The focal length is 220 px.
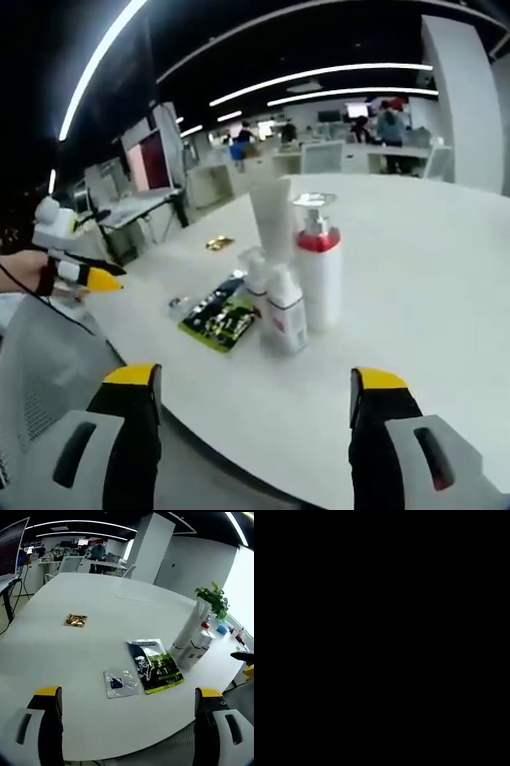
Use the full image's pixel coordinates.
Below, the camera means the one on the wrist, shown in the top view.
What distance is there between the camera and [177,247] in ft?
2.012

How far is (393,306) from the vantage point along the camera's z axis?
0.265m

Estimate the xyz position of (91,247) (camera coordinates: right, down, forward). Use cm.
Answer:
(-128.0, -6.7, 141.6)

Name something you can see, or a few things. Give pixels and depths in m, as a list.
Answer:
- bottles [304, 281]: 0.232 m

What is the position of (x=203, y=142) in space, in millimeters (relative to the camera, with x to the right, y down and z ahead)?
(-1223, -2727, 4821)

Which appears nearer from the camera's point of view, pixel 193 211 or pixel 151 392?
pixel 151 392

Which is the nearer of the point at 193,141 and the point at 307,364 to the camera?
the point at 307,364

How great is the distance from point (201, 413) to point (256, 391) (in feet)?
0.217

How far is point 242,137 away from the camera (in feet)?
13.358

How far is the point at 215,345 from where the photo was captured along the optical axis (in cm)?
27.6

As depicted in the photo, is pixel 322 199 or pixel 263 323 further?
pixel 263 323

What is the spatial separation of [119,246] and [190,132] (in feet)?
13.934

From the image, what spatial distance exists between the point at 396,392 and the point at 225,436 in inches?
6.93

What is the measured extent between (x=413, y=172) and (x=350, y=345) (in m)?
3.344

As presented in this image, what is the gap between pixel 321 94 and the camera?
398.0 centimetres

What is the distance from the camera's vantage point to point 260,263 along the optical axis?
0.711 feet

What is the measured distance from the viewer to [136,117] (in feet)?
1.810

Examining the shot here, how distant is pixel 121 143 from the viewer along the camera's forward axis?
143.02 inches
